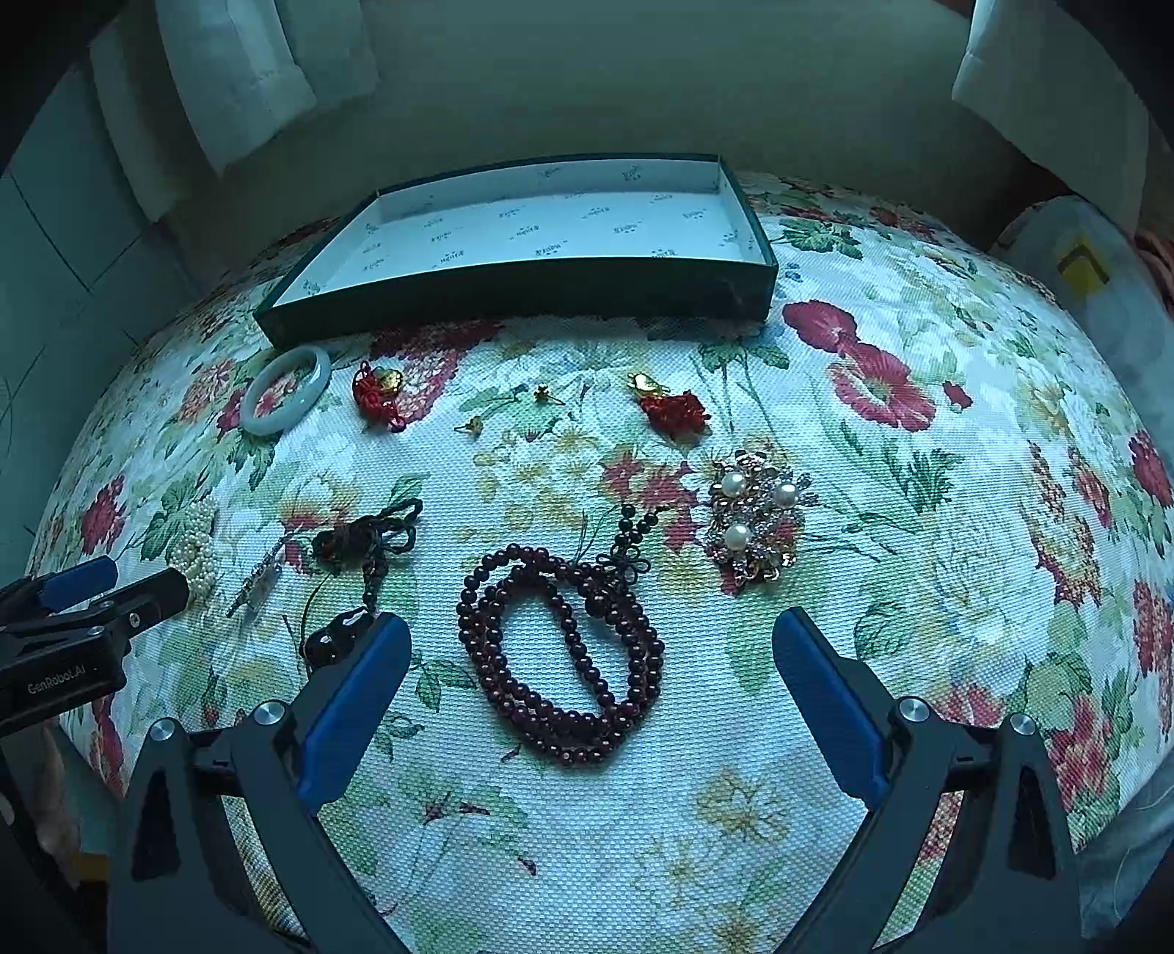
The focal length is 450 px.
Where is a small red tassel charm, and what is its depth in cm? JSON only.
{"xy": [674, 415], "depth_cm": 17.7}
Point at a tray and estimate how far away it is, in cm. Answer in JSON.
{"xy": [609, 236], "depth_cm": 28.0}
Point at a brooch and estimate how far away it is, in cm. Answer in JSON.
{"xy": [756, 498], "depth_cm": 14.8}
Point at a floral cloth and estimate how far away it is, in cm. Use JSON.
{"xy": [935, 561], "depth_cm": 14.1}
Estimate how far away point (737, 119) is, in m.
0.389
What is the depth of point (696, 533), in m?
0.159
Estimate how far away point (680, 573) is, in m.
0.151
